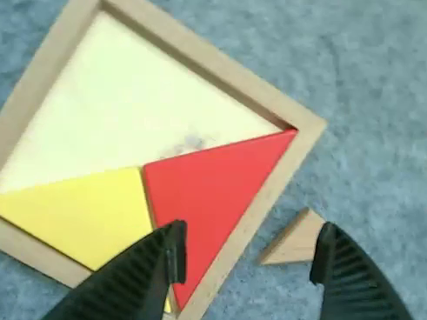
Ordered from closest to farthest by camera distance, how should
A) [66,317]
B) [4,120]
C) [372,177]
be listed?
[66,317] → [4,120] → [372,177]

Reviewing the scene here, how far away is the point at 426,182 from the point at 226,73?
0.355 ft

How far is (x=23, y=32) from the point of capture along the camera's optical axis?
166 millimetres

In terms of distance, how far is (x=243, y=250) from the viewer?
18.3 cm

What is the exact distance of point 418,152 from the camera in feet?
0.607

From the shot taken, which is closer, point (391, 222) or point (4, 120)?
point (4, 120)

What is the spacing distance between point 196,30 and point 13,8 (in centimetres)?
7.7

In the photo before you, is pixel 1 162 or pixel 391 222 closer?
pixel 1 162

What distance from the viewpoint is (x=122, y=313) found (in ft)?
0.282

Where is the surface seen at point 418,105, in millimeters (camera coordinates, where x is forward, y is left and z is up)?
(183, -95, 25)

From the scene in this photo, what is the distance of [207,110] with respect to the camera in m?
0.173

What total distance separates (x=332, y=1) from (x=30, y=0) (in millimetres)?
130

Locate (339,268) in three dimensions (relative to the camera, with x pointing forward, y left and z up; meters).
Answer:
(0.101, -0.032, -0.028)

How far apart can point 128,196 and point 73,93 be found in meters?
0.050

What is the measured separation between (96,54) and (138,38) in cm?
1.9

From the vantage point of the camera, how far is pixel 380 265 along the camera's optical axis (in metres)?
0.189

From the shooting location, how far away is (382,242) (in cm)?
18.8

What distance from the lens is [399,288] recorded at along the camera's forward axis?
0.190 metres

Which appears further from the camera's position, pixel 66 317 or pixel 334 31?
pixel 334 31

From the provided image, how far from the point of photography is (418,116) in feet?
0.601

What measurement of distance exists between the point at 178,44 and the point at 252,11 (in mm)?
37

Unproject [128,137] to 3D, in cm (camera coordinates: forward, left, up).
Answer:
(17.2, 3.8, 1.0)

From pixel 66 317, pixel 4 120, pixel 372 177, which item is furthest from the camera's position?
pixel 372 177
